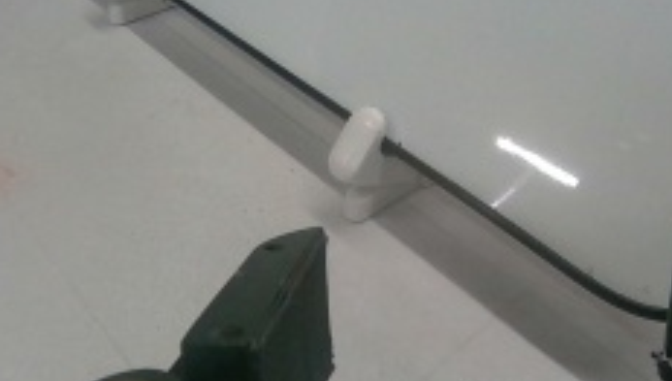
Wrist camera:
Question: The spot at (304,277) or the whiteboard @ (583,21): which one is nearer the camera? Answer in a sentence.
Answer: Of the spot at (304,277) and the whiteboard @ (583,21), nearest the camera position is the spot at (304,277).

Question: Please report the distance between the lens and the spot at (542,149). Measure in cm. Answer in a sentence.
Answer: The distance between the lens and the spot at (542,149) is 15.2 cm.

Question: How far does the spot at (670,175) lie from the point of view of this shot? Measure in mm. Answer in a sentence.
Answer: The depth of the spot at (670,175) is 131 mm.

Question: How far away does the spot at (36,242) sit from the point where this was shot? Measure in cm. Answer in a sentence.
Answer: The estimated depth of the spot at (36,242) from the camera is 21.0 cm.

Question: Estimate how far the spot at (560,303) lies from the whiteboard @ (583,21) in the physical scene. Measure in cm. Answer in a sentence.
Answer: The estimated distance from the spot at (560,303) to the whiteboard @ (583,21) is 7.6 cm.

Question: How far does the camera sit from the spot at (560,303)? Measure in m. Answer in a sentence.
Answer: Seen from the camera, the spot at (560,303) lies at a depth of 0.169 m.

